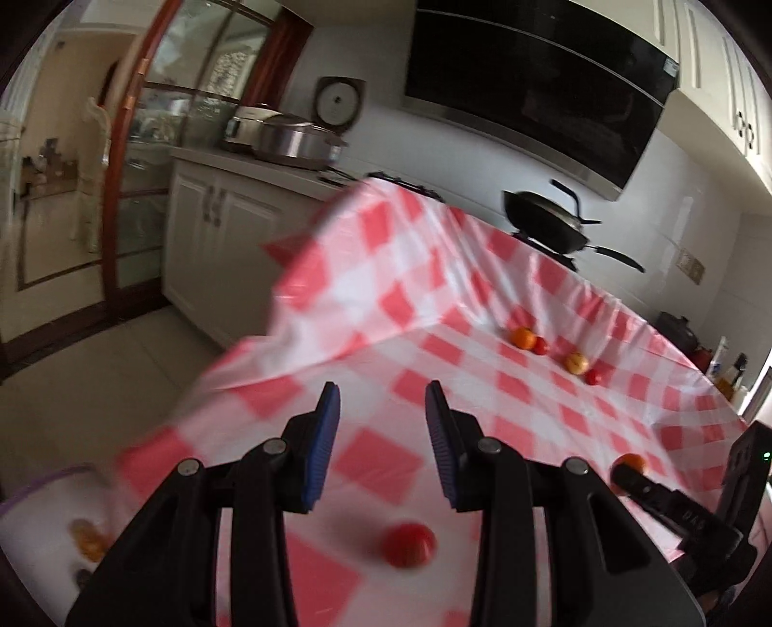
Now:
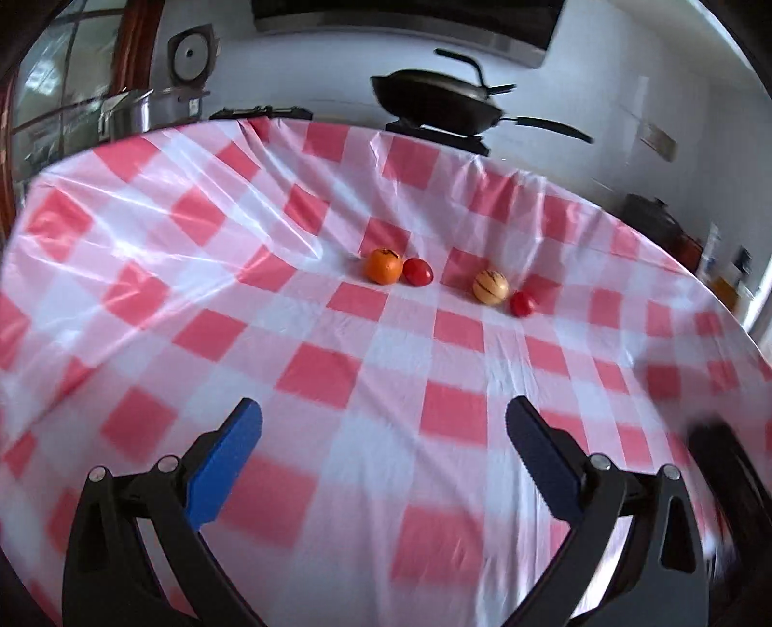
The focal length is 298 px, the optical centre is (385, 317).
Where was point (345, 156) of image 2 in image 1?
[512, 259]
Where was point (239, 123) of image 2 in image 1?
[443, 208]
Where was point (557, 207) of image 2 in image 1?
[622, 319]
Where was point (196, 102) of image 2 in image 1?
[337, 149]
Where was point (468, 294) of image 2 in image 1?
[562, 366]
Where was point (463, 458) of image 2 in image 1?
[582, 439]
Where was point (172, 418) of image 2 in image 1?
[446, 393]
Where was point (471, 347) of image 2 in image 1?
[571, 393]
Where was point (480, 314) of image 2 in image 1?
[570, 378]
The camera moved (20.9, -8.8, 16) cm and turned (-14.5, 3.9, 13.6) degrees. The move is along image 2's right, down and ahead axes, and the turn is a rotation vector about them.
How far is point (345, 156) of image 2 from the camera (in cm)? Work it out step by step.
Match in image 1: (512, 259)
Lens distortion: too large to triangulate
Depth ≈ 32.7 cm
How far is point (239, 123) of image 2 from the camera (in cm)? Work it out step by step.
Match in image 1: (443, 208)
Lens distortion: too large to triangulate
Depth ≈ 31.0 cm
